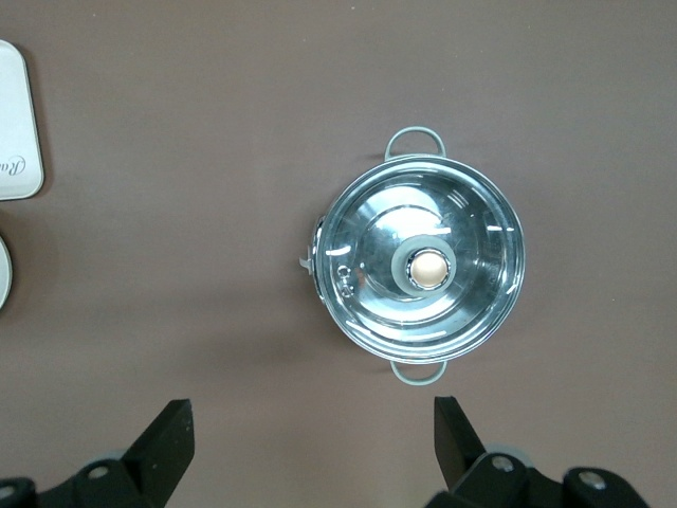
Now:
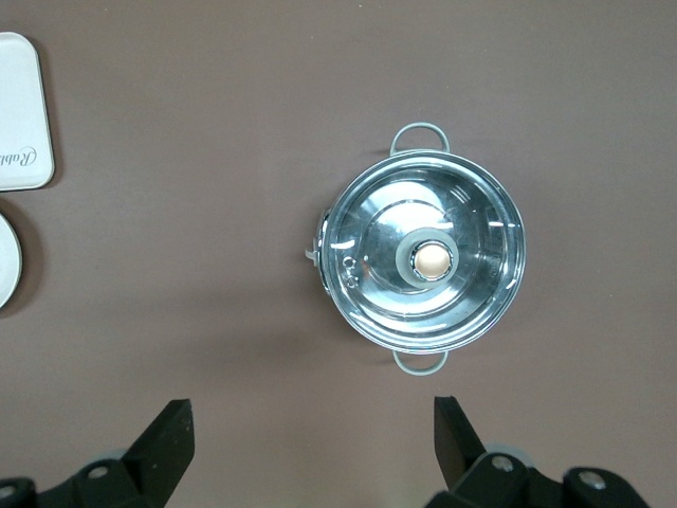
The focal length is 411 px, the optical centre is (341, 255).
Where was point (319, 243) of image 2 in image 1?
[314, 251]
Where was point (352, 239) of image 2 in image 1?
[348, 246]
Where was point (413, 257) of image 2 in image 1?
[409, 266]
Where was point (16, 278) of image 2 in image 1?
[6, 290]
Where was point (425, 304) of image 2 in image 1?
[423, 311]
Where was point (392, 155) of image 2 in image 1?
[387, 160]
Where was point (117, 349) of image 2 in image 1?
[111, 360]
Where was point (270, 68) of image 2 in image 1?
[262, 72]
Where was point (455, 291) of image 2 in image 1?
[453, 298]
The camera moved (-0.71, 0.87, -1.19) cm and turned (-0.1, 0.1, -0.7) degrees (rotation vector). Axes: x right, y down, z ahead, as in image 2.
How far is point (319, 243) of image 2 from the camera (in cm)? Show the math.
In image 1: (314, 251)
Lens distortion: small
Without the rotation = (314, 251) rotated by (0.1, -0.1, 0.7) degrees = (313, 250)
Parallax in y = 250 − 243 = 7 px, too small to triangulate
Depth by eye ≈ 53.0 cm
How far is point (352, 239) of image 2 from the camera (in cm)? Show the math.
In image 1: (348, 246)
Lens distortion: small
Without the rotation = (348, 246) rotated by (0.1, -0.1, 0.7) degrees = (347, 245)
Parallax in y = 245 − 239 = 6 px, too small to triangulate
Depth by eye ≈ 55.6 cm
